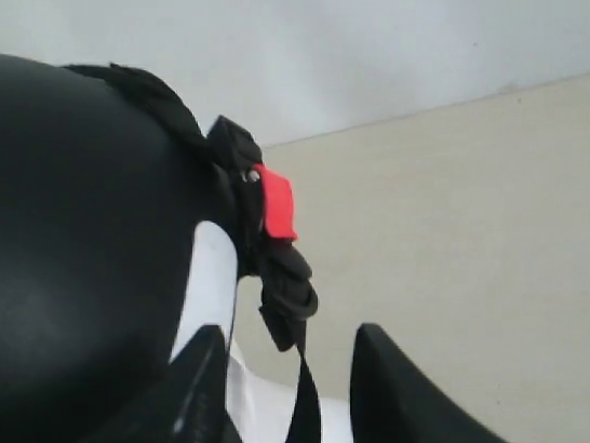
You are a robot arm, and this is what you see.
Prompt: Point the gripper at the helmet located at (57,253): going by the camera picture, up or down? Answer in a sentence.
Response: In my own camera frame, to point at the helmet located at (57,253) I have to go up.

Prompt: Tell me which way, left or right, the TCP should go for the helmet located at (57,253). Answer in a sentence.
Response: Compared with the jaws, the helmet located at (57,253) is off to the left.

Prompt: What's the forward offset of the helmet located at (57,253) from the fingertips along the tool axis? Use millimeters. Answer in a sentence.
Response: Counting only the direction the gripper points, the helmet located at (57,253) is ahead of the jaw tips by 7 millimetres.

